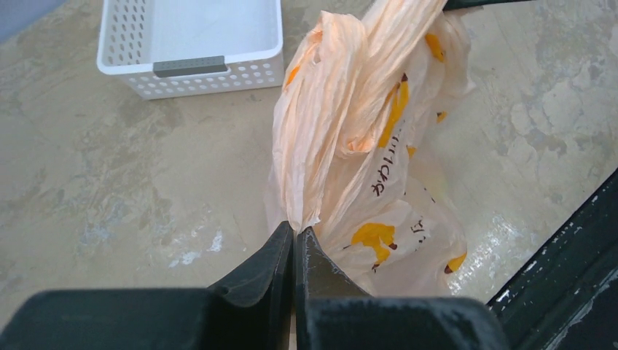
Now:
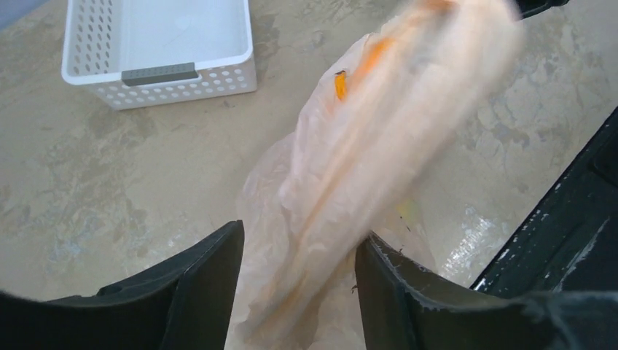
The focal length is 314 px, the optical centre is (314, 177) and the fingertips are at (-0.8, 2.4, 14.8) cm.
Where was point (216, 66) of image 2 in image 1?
[245, 60]
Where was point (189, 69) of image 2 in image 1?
[218, 62]
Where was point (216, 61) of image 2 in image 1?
[246, 55]
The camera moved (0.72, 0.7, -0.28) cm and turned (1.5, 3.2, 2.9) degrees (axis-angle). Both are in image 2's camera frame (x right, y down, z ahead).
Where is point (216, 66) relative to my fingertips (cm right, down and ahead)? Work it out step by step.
In image 1: (245, 60)
Lens distortion: small
Without the rotation = (245, 60) rotated by (-1.5, -3.2, -2.9) degrees = (221, 72)
Shift in y = 72 - 66 = 6 px, too small to triangulate
Estimated depth ~ 33.8 cm
Right of the camera = (x - centre x) * depth / focal length = (216 - 314) * 33.8 / 314 = -10.5 cm
Down from the camera = (y - centre y) * depth / focal length = (66 - 177) * 33.8 / 314 = -11.9 cm
Offset = (right, down, depth) - fingertips = (-10.5, -11.9, 33.8) - (-0.8, 2.4, 14.8) = (-9.7, -14.3, 19.0) cm
Is that point where the fingertips would close? no
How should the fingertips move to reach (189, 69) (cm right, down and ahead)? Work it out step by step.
In image 1: (218, 62)
Lens distortion: small
Without the rotation = (218, 62) rotated by (-1.5, -3.2, -2.9) degrees = (194, 75)
Shift in y = 75 - 69 = 6 px, too small to triangulate
Estimated depth ~ 33.6 cm
Right of the camera ~ -13.5 cm
Down from the camera ~ -11.7 cm
Offset = (right, down, depth) - fingertips = (-13.5, -11.7, 33.6) - (-0.8, 2.4, 14.8) = (-12.7, -14.1, 18.8) cm
Is that point where the fingertips would close? no
